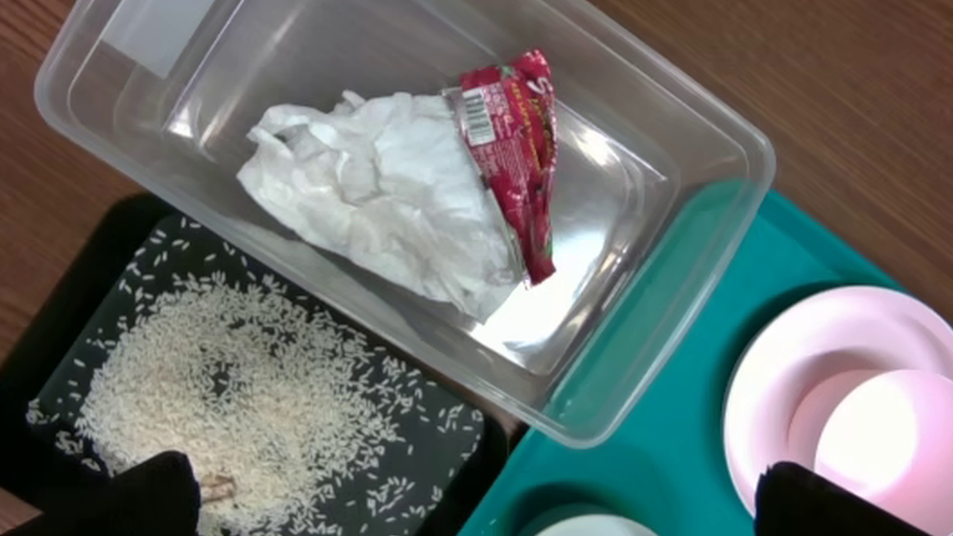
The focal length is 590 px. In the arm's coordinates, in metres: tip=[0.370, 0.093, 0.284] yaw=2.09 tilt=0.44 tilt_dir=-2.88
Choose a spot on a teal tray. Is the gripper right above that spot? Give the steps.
Teal tray: pixel (652, 473)
Going straight down, the gripper lands at: (427, 314)
Offset right in the image ≈ 0.154 m
Offset up in the image ≈ -0.109 m
Image right, in the arm's axes = (cos(yaw), sin(yaw)) = (cos(2.09), sin(2.09)) = (-0.496, 0.868)
Image up, in the arm's axes = (-sin(yaw), cos(yaw)) = (-0.868, -0.496)
Move = offset right · image right + offset up · image up = 0.154 · (-0.496, 0.868) + (-0.109) · (-0.868, -0.496) = (0.018, 0.188) m
New position = tip + move = (0.370, 0.093) + (0.018, 0.188) = (0.388, 0.281) m
Distance to move = √(0.018² + 0.188²) = 0.189 m
Lined up (within 0.02 m)? 0.189 ≥ 0.02, so no
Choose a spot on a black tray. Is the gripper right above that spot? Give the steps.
Black tray: pixel (11, 453)
Going straight down, the gripper lands at: (427, 314)
Offset right in the image ≈ -0.253 m
Offset up in the image ≈ -0.087 m
Image right, in the arm's axes = (cos(yaw), sin(yaw)) = (cos(2.09), sin(2.09)) = (-0.496, 0.868)
Image up, in the arm's axes = (-sin(yaw), cos(yaw)) = (-0.868, -0.496)
Move = offset right · image right + offset up · image up = -0.253 · (-0.496, 0.868) + (-0.087) · (-0.868, -0.496) = (0.201, -0.176) m
New position = tip + move = (0.370, 0.093) + (0.201, -0.176) = (0.571, -0.083) m
Distance to move = √(0.201² + (-0.176)²) = 0.267 m
Lined up (within 0.02 m)? 0.267 ≥ 0.02, so no
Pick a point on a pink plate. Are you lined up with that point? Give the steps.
Pink plate: pixel (858, 329)
Going straight down, the gripper lands at: (427, 314)
Offset right in the image ≈ 0.294 m
Offset up in the image ≈ -0.009 m
Image right, in the arm's axes = (cos(yaw), sin(yaw)) = (cos(2.09), sin(2.09)) = (-0.496, 0.868)
Image up, in the arm's axes = (-sin(yaw), cos(yaw)) = (-0.868, -0.496)
Move = offset right · image right + offset up · image up = 0.294 · (-0.496, 0.868) + (-0.009) · (-0.868, -0.496) = (-0.138, 0.260) m
New position = tip + move = (0.370, 0.093) + (-0.138, 0.260) = (0.232, 0.353) m
Distance to move = √((-0.138)² + 0.260²) = 0.294 m
Lined up (within 0.02 m)? 0.294 ≥ 0.02, so no
